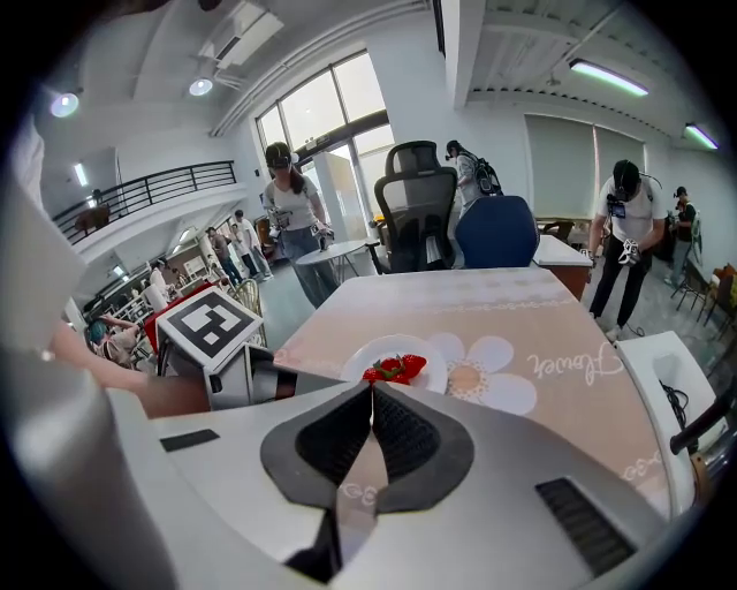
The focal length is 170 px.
### Which object, point x=304, y=154 or point x=441, y=362, has more distance to the camera?
Point x=304, y=154, it's more distant.

### I'd like the distance from the camera to point x=279, y=308.
Depth: 2.35 metres.

### Could you estimate how far point x=220, y=249 is from the camera?
About 3.40 metres from the camera.

### Camera distance of point x=359, y=371?
About 0.26 metres from the camera.

### how about point x=264, y=181, is it farther than 1 metre from the camera
Yes.

### How far away from the viewer does point x=407, y=347 sit?
Close to 0.28 metres.

